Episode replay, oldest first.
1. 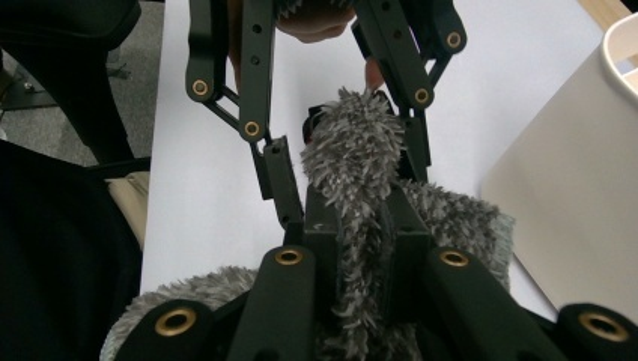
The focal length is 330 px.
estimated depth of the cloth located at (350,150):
9 centimeters
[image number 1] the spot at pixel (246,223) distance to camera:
26 centimeters
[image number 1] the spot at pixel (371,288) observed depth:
8 centimeters
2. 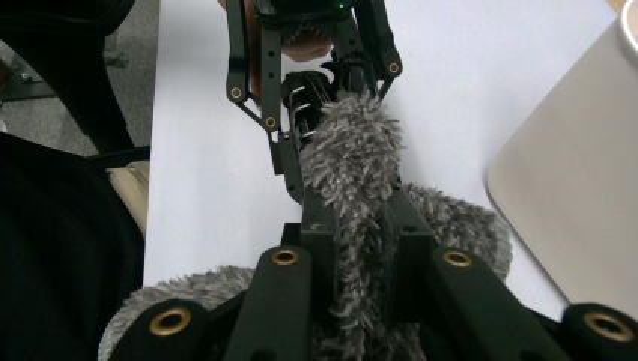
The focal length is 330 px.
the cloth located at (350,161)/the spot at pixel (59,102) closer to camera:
the cloth located at (350,161)
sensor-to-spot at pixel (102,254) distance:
31 centimeters
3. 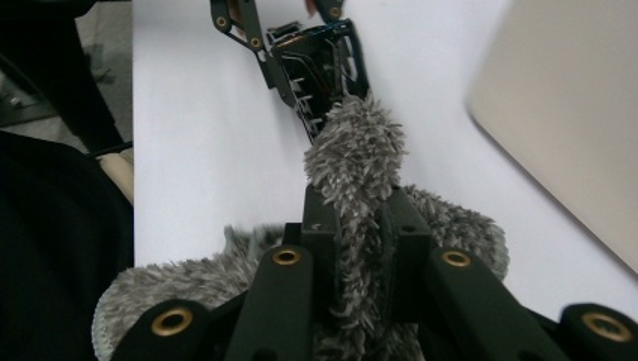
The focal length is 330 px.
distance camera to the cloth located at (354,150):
10 centimeters
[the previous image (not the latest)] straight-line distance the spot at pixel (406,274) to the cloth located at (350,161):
3 centimeters
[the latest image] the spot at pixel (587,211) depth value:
20 centimeters
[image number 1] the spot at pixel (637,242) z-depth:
16 centimeters
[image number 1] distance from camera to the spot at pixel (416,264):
8 centimeters
